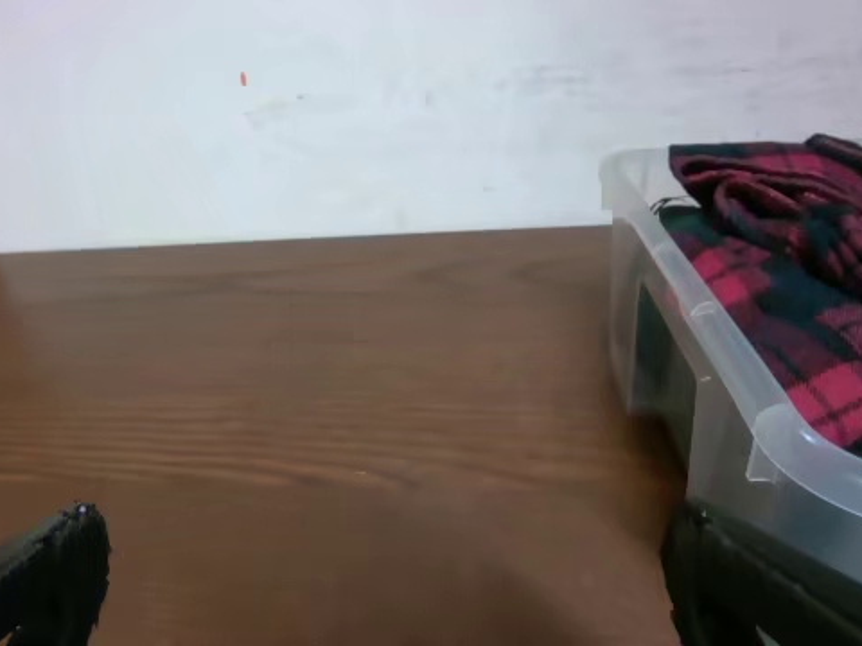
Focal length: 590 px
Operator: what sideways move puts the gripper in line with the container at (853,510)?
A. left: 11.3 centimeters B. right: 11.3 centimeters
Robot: B
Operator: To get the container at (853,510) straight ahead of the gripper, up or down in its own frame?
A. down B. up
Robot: A
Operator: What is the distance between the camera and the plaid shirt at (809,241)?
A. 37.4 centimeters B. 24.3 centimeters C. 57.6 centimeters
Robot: B
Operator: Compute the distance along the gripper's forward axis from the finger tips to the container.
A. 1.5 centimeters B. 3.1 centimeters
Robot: B
